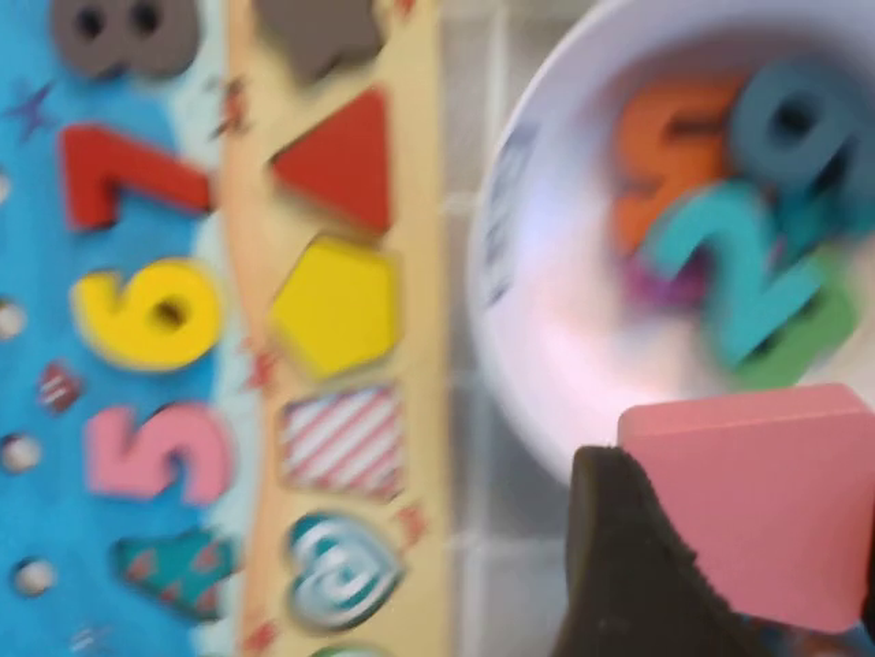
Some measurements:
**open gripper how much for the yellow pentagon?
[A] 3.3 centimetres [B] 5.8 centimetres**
A

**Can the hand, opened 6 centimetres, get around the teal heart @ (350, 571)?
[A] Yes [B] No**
A

